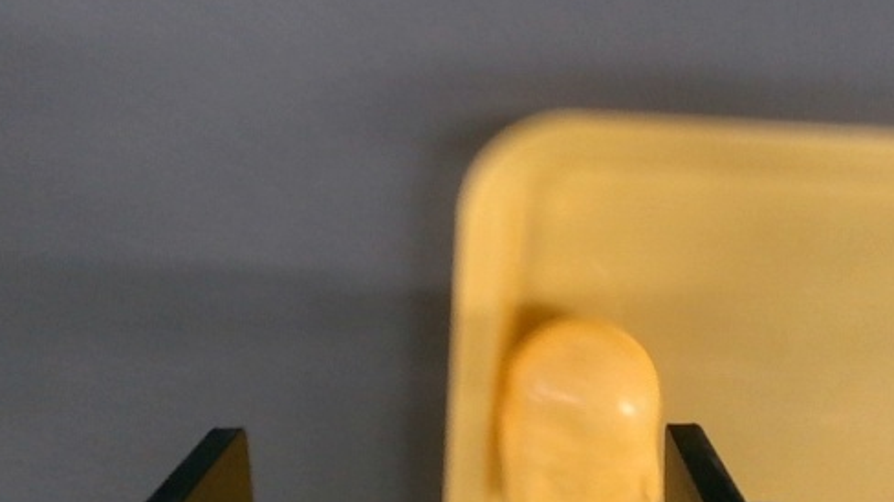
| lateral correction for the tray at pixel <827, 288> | Right |
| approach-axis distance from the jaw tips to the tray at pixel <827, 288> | 0.12 meters |
